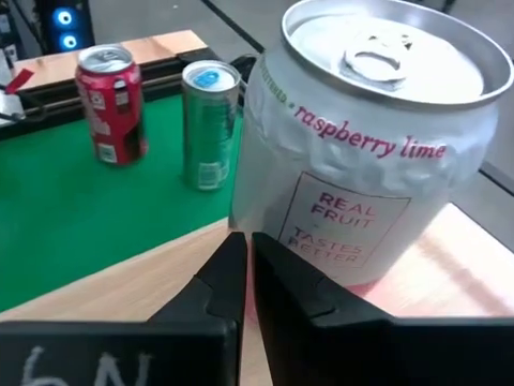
[request] Is the beverage can at (x=368, y=145) leftward or rightward of the gripper?
[reply] right
[request] Please report the distance between the lens and the beverage can at (x=368, y=145). No need to be exact.
[reply] 3 in
